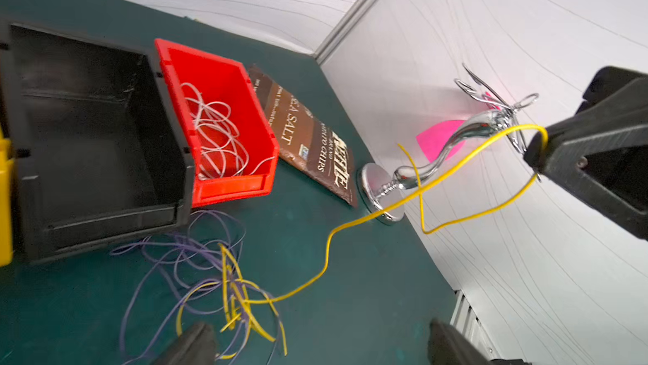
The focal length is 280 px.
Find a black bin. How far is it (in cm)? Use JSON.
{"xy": [103, 161], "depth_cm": 28.9}
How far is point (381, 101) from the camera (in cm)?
76.6
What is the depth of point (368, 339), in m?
0.424
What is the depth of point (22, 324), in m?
0.202
